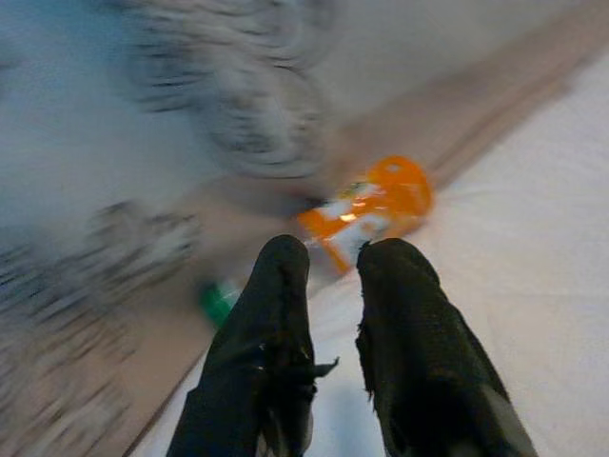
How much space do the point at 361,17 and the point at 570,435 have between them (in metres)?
0.265

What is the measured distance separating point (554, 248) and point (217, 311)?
238 millimetres

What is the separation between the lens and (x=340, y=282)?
10.36 inches

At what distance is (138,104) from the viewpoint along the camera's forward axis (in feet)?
0.568

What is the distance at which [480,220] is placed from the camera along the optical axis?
0.295m

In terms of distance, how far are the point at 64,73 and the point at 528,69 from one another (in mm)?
438

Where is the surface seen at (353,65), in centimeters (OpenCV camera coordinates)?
(3.3, -11.0, 26.3)

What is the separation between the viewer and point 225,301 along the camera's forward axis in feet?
0.829

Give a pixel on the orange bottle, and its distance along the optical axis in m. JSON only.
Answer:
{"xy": [366, 214], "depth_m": 0.268}

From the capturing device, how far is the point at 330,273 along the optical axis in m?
0.261

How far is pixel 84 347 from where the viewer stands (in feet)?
0.665

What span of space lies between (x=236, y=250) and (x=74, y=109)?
0.126 meters

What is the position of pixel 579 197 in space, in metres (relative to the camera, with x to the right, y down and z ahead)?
(0.219, -0.022, 0.305)

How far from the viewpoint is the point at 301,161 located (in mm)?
250

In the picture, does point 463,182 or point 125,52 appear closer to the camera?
point 125,52

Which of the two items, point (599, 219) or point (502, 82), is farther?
point (502, 82)

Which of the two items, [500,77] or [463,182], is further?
[500,77]

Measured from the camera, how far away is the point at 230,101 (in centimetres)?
19.6
